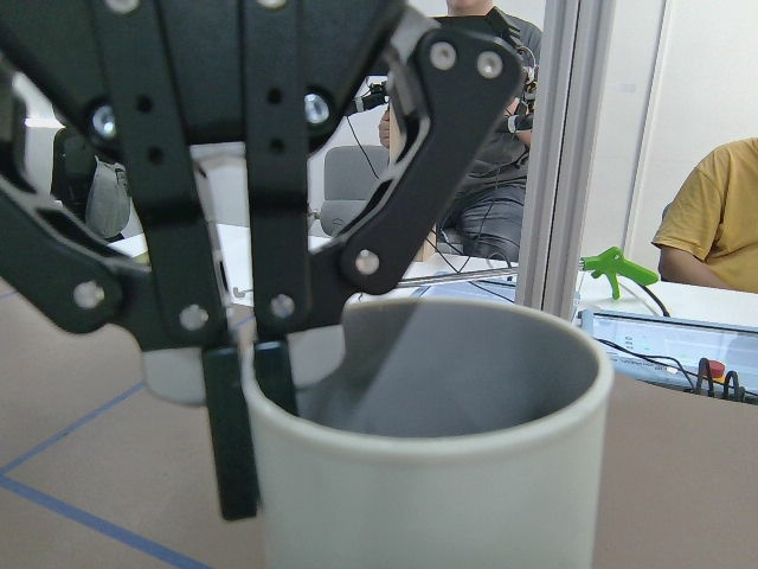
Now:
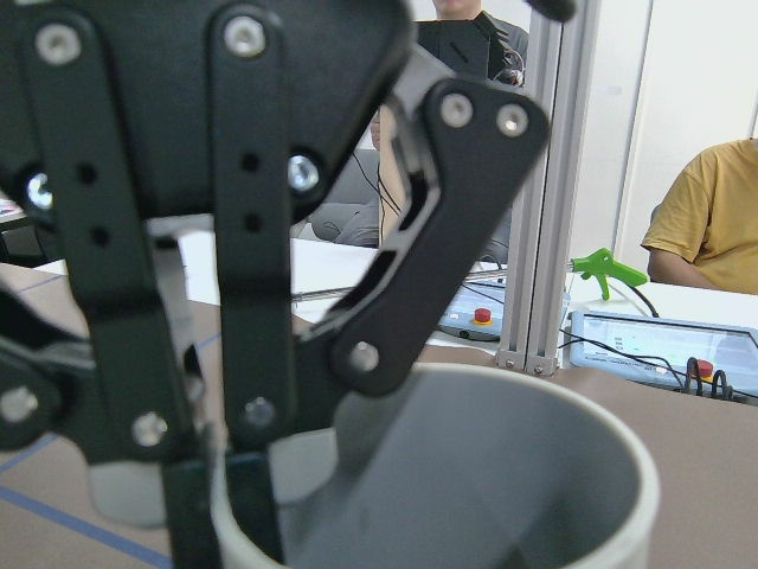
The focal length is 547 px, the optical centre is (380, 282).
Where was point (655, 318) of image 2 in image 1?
[666, 317]
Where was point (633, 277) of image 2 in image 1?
[643, 276]
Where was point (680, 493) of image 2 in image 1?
[691, 495]
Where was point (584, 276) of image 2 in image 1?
[594, 275]
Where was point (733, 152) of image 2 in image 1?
[747, 149]
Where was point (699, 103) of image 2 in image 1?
[712, 100]
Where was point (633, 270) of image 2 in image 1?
[643, 269]
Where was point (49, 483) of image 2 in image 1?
[61, 477]
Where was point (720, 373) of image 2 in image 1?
[732, 374]
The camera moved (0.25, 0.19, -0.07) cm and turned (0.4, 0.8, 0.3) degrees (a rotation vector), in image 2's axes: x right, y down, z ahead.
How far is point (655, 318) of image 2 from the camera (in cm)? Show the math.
Same point in image 1: (666, 317)
Lens distortion: small
Corrected for the turn = (666, 317) rotated by (-0.4, -0.8, -0.3) degrees = (657, 319)
Disparity in x = 657 - 655 = 2 px, too small to triangulate
Depth ≈ 96.6 cm
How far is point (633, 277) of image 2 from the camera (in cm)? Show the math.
Same point in image 1: (643, 276)
Lens distortion: small
Corrected for the turn = (643, 276) rotated by (-0.4, -0.8, -0.3) degrees = (634, 278)
Disparity in x = 634 - 633 = 1 px, too small to triangulate
Depth ≈ 108.5 cm
